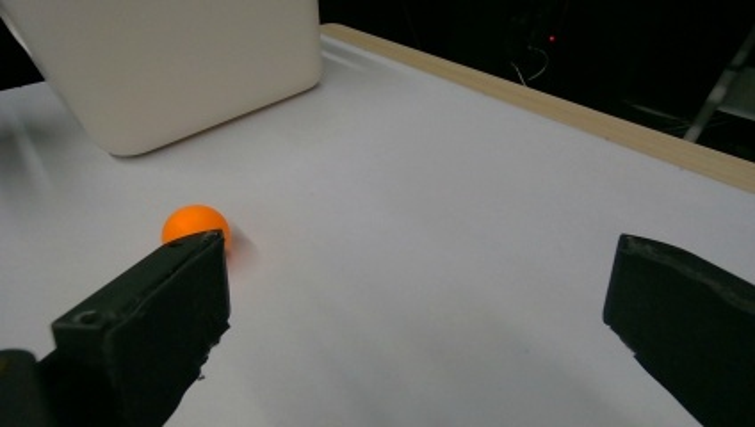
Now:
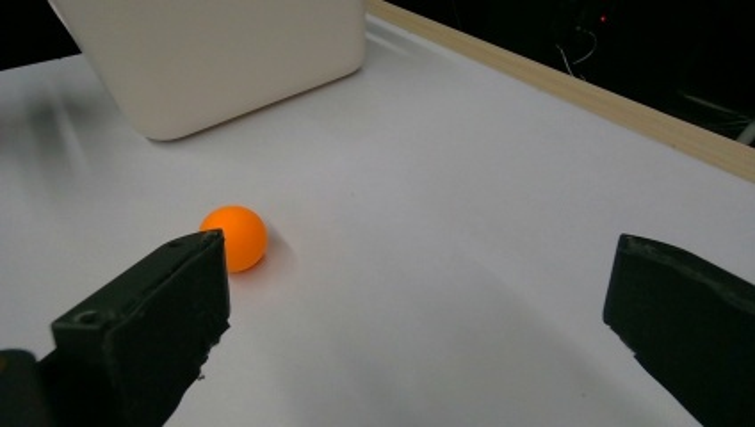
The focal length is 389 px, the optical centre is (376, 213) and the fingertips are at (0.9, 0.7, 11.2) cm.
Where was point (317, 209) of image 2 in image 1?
[280, 209]
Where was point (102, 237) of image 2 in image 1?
[68, 247]
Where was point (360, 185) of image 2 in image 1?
[321, 187]
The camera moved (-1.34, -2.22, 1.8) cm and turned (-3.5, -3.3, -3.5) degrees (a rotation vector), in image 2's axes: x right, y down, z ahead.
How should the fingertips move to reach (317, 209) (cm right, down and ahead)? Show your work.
Match in image 1: (280, 209)
Lens distortion: small
Without the rotation = (280, 209) rotated by (3.5, 3.3, 3.5) degrees = (304, 180)
Disparity in y = 180 - 209 = -29 px
Pixels from centre = 180 - 213 = -33 px
Depth = (focal length · move down - pixels from centre · move ahead) / disparity = (389 · (-2.22) - (-33) · 1.8) / (-29) = (-863.58 - (-59.4)) / (-29) = -804.18 / (-29) = 27.7 cm
Right of the camera = (x - centre x) · depth / focal length = (317 - 376) · 27.7 / 389 = -4.2 cm
Down from the camera = (y - centre y) · depth / focal length = (209 - 213) · 27.7 / 389 = -0.3 cm
Offset = (right, down, depth) - fingertips = (-4.2, -0.3, 27.7) - (0.9, 0.7, 11.2) = (-5.1, -1.0, 16.5) cm
Would closing now pinch that exact spot? no
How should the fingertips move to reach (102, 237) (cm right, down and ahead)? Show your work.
Match in image 1: (68, 247)
Lens distortion: small
Without the rotation = (68, 247) rotated by (3.5, 3.3, 3.5) degrees = (103, 205)
Disparity in y = 205 - 237 = -32 px
Pixels from centre = 205 - 213 = -8 px
Depth = (focal length · move down - pixels from centre · move ahead) / disparity = (389 · (-2.22) - (-8) · 1.8) / (-32) = (-863.58 - (-14.4)) / (-32) = -849.18 / (-32) = 26.5 cm
Right of the camera ≈ -18.9 cm
Down from the camera ≈ 1.7 cm
Offset = (right, down, depth) - fingertips = (-18.9, 1.7, 26.5) - (0.9, 0.7, 11.2) = (-19.8, 1.0, 15.3) cm
Would closing now pinch that exact spot? no
